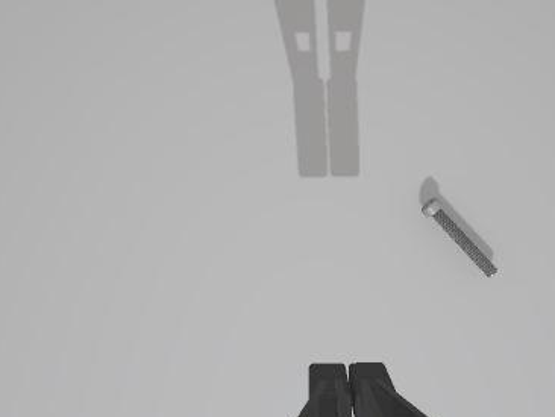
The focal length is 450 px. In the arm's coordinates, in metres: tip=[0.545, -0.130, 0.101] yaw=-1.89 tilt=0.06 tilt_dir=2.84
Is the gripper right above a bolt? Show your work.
Bolt: pixel (458, 235)
Going straight down, the gripper lands at: (336, 321)
Gap right in the image: about 0.046 m
Gap up in the image: about 0.035 m
Image right, in the arm's axes = (cos(yaw), sin(yaw)) = (cos(-1.89), sin(-1.89)) = (-0.314, -0.949)
Image up, in the arm's axes = (-sin(yaw), cos(yaw)) = (0.949, -0.314)
Move = gap right * image right + gap up * image up = 0.046 * (-0.314, -0.949) + 0.035 * (0.949, -0.314) = (0.019, -0.055) m
New position = tip + move = (0.545, -0.130) + (0.019, -0.055) = (0.564, -0.185) m
Length of the move = sqrt(0.019^2 + (-0.055)^2) = 0.058 m
Lined up (within 0.02 m)? 0.058 >= 0.02, so no
